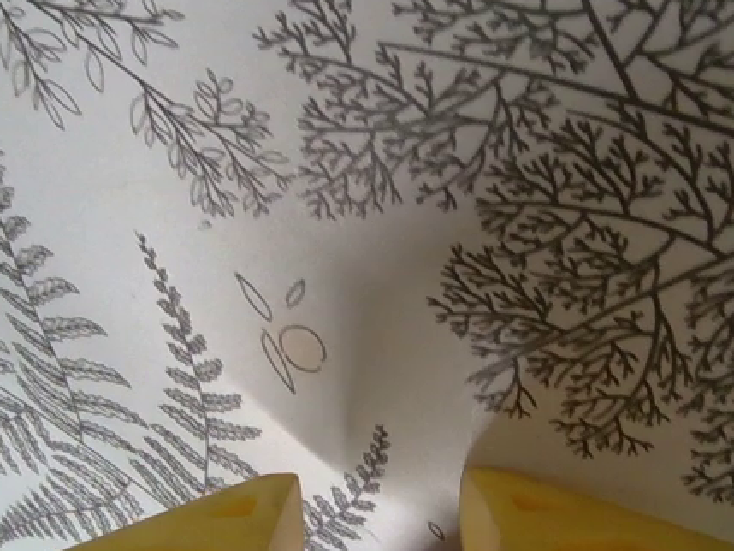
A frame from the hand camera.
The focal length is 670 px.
Q1. what depth is the point at (16, 100) at
Answer in a sentence.
A1. The point at (16, 100) has a depth from the camera of 0.093 metres.

Q2. What is the distance between the point at (93, 339) and the point at (16, 100), measured point to point? Answer in a sentence.
A2. distance from the point at (93, 339) to the point at (16, 100) is roughly 0.039 metres

Q3. Give me the range from the camera to the point at (93, 339). Answer in a sentence.
A3. In camera coordinates, the point at (93, 339) has a depth of 0.110 metres.

Q4. From the camera, how far is the point at (717, 103)? Answer in a sentence.
A4. From the lens, the point at (717, 103) is about 0.060 metres away.

Q5. Looking at this photo, what's the depth of the point at (579, 435)? Answer in a sentence.
A5. The range from the camera to the point at (579, 435) is 0.082 metres.

Q6. In this picture, how far from the camera is the point at (722, 91)? Tell me briefly.
A6. The depth at the point at (722, 91) is 0.060 metres.

